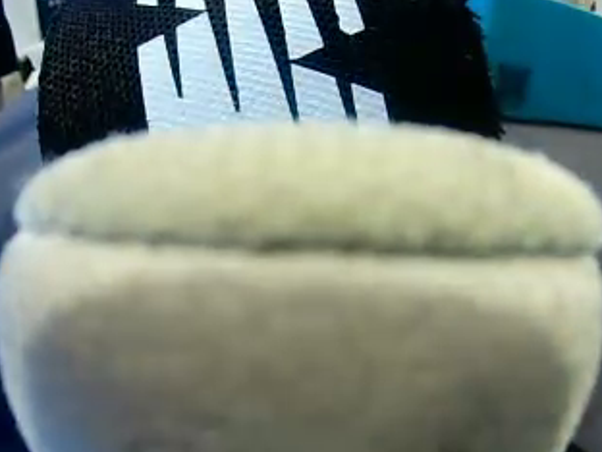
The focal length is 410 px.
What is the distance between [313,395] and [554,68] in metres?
0.448

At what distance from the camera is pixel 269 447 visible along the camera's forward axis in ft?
0.113

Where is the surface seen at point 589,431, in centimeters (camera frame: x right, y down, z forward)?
(11.2, 7.5, 11.2)

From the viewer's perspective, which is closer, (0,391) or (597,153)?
(0,391)

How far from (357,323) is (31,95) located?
0.764 meters

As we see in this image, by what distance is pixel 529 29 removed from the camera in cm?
32.0

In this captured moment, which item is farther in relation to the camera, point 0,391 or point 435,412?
point 0,391

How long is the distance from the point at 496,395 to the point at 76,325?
0.042 metres

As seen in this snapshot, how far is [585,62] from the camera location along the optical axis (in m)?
0.341

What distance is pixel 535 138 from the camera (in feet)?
1.127

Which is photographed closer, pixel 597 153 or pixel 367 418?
pixel 367 418

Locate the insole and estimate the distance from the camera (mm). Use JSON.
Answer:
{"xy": [301, 414], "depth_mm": 34}

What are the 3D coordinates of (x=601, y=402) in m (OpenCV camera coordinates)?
(0.125, 0.068, 0.122)

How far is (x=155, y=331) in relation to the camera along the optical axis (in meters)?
0.035

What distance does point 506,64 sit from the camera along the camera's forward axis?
342mm

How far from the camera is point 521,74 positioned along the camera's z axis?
0.348 m

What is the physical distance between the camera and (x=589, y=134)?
37.3 cm
